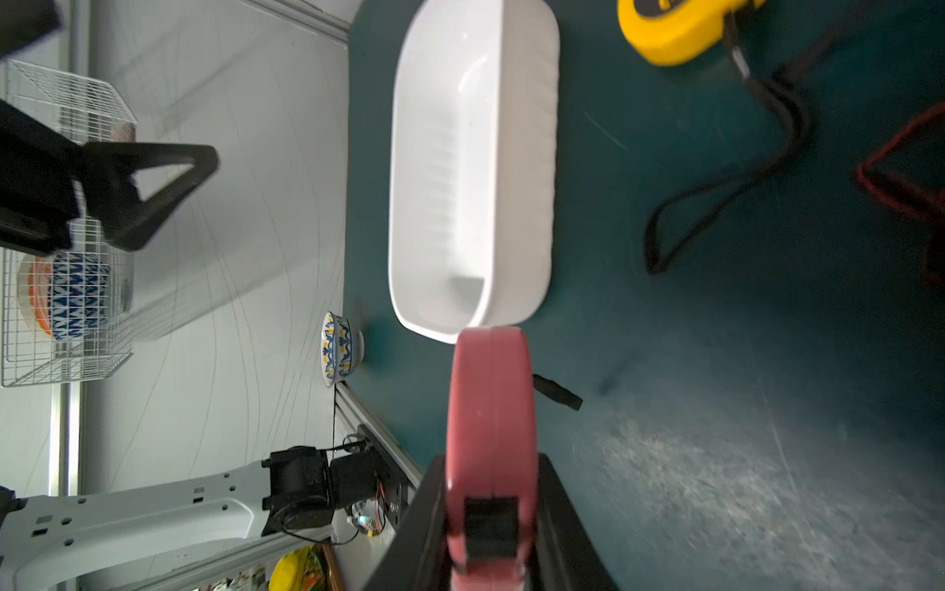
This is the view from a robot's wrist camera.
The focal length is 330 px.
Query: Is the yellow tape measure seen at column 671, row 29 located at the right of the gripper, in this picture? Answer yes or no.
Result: yes
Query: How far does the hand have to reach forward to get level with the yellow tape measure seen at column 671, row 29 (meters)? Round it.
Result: 0.12
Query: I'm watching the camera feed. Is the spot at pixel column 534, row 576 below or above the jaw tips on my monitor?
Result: below
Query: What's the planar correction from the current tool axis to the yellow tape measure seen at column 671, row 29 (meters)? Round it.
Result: right by 0.09 / up by 0.12
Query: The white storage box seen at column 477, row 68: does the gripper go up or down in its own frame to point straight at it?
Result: up
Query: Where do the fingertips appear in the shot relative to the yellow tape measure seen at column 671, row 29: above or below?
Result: below
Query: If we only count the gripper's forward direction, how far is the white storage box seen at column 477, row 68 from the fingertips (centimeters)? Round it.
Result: 31
